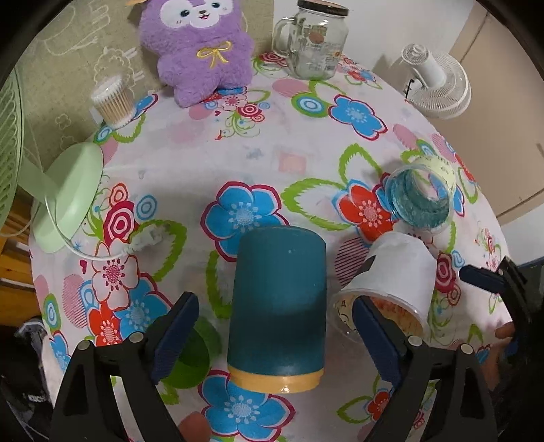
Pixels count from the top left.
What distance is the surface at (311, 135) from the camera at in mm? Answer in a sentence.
The photo places the surface at (311, 135) at a depth of 224 mm.
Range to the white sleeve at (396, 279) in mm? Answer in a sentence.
The range from the camera to the white sleeve at (396, 279) is 110 mm.
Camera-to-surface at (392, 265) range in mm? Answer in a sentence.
From the look of it, the surface at (392, 265) is 118 mm from the camera.
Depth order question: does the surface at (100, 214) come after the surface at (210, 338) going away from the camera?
Yes
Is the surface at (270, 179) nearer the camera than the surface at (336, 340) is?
No
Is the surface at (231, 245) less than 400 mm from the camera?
Yes
